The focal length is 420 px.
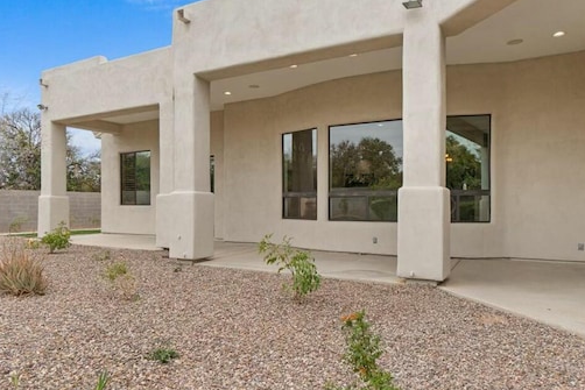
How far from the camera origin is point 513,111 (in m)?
8.37

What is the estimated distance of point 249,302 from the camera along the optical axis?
5227 mm

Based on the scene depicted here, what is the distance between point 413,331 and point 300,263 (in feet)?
5.16

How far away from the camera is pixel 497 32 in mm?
6964

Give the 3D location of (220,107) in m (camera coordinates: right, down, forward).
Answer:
(-2.09, -2.54, 12.45)

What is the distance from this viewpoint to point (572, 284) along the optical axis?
232 inches

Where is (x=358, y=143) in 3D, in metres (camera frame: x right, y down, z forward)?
(1.47, -1.14, 9.48)

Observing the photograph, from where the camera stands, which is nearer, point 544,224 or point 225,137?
point 544,224

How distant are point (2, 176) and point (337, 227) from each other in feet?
21.5

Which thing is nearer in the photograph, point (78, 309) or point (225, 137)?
point (78, 309)

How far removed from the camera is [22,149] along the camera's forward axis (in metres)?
9.58

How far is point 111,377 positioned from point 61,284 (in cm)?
370

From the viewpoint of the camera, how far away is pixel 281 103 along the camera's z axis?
10.9 meters

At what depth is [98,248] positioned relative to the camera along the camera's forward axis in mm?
10635

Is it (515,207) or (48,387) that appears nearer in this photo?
(48,387)

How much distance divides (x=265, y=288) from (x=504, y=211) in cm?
526

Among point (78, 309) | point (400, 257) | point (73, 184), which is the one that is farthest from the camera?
point (73, 184)

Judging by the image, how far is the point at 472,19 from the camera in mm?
5762

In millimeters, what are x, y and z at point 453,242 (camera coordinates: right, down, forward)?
(3323, 989, 8619)

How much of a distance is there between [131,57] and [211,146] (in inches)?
137

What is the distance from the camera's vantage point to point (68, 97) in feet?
38.5

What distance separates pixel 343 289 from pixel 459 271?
7.93 ft

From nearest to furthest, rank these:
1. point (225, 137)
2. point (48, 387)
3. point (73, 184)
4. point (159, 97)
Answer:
point (48, 387), point (159, 97), point (225, 137), point (73, 184)
